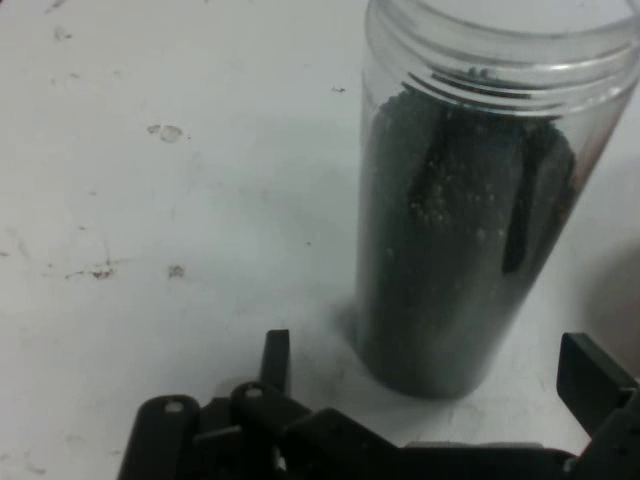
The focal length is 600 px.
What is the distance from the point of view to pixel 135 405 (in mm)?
255

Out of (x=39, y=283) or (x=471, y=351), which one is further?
(x=39, y=283)

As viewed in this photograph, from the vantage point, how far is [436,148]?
5.57 inches

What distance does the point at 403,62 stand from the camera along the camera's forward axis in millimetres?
132

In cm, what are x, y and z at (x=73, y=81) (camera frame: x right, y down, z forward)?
(-15.1, -9.7, 37.4)

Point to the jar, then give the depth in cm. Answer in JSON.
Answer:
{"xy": [470, 221], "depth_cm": 15.8}

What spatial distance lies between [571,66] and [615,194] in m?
0.218

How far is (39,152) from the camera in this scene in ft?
1.118

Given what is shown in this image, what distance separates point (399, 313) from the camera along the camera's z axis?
0.206 meters

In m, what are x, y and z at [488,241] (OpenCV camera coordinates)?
(0.045, 0.001, 0.164)

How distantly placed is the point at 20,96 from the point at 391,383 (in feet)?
0.922

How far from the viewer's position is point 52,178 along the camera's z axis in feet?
1.081

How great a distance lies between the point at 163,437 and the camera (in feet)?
0.361

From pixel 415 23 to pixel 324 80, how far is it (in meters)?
0.252

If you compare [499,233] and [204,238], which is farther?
[204,238]

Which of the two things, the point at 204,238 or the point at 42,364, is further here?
the point at 204,238

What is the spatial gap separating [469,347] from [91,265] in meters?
0.185

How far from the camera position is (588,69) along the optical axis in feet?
0.406
